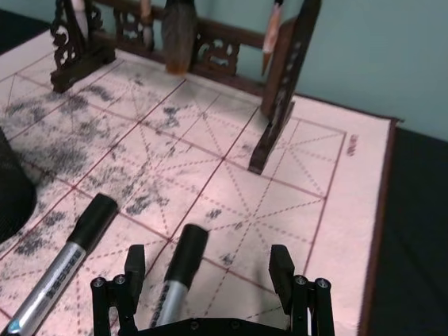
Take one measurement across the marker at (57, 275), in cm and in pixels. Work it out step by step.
Actual size: about 1.6 cm
Edges: (48, 269), (67, 282)
Apparent size = sqrt((67 - 48)^2 + (282 - 269)^2) = 23 px
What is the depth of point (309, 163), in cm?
30.7
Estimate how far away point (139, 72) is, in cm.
41.2
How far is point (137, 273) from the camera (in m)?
0.144
